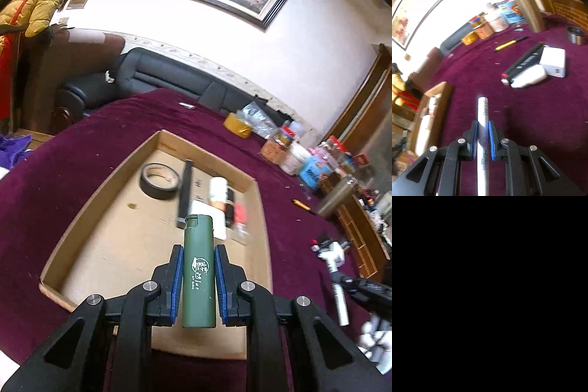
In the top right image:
The white bottle at (529, 78) sits 14 centimetres from the camera.
From the look of it, the yellow pen at (510, 44) is 25 centimetres from the camera.
The depth of the surface at (420, 36) minus the depth of the white tube at (482, 114) comes out to 108 centimetres.
The white charger at (553, 63) sits 12 centimetres from the camera.
In the comparison between the surface at (547, 117) and the surface at (443, 55), the closer to the camera is the surface at (547, 117).
